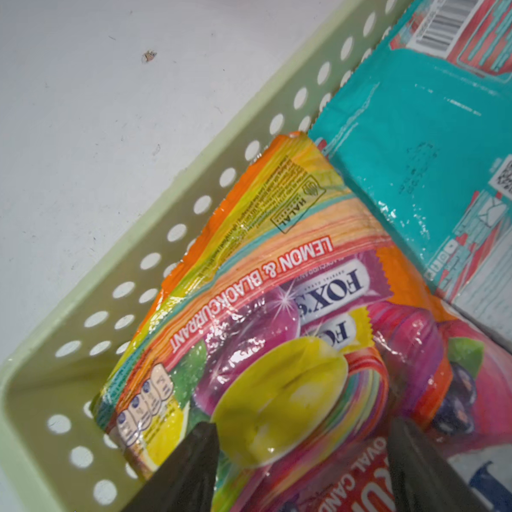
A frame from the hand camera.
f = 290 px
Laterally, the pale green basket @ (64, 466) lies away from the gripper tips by 8.2 cm to the left.
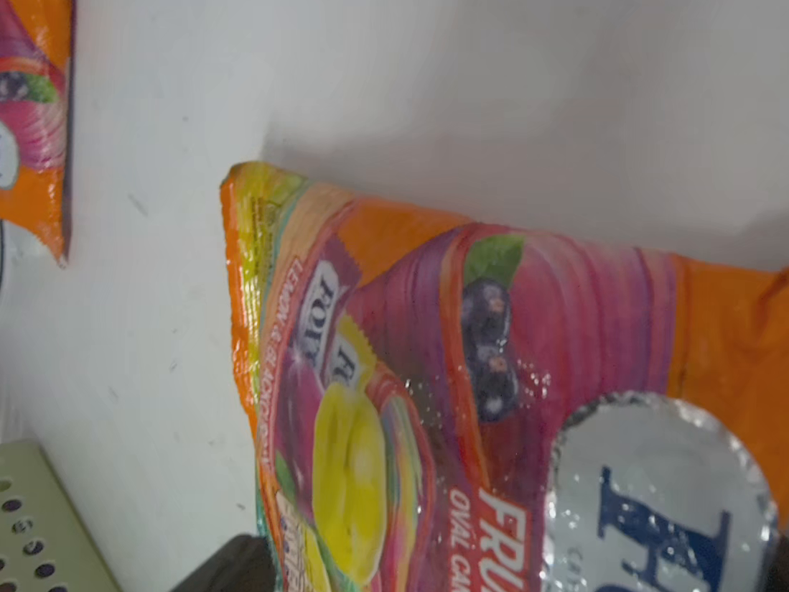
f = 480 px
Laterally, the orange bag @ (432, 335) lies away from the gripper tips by 1.1 cm to the left.
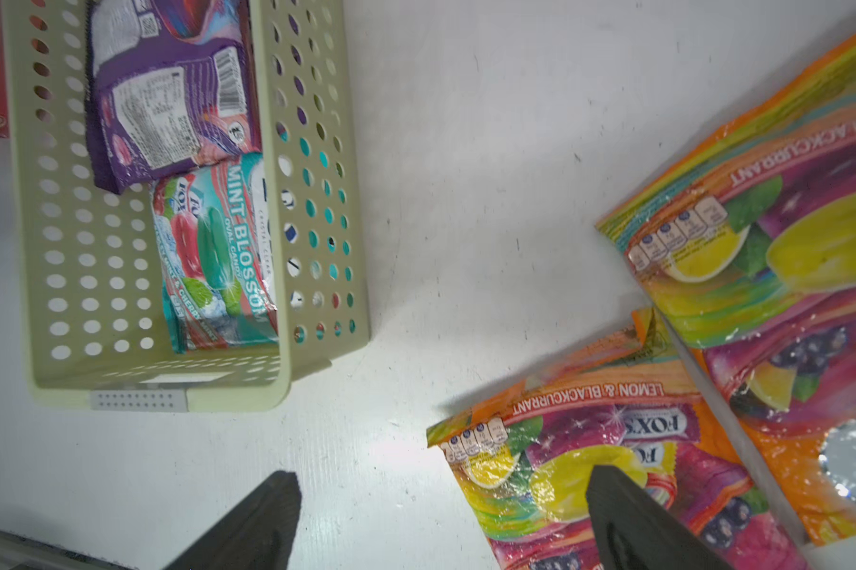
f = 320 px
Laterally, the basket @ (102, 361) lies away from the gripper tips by 23.3 cm to the left.
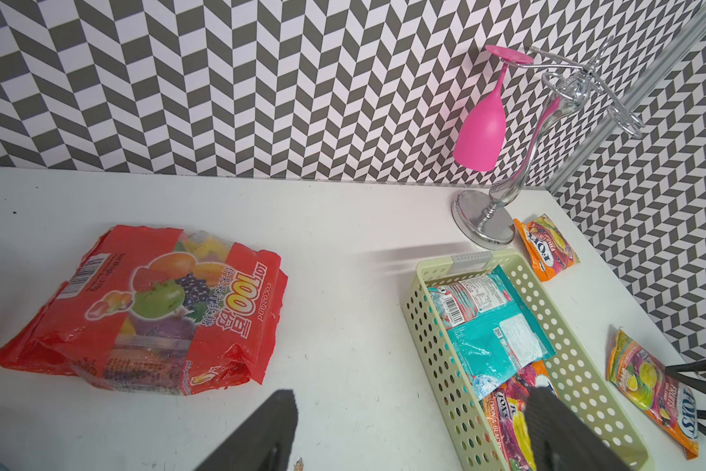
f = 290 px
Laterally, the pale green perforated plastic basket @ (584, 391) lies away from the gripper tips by 26.3 cm to the right.
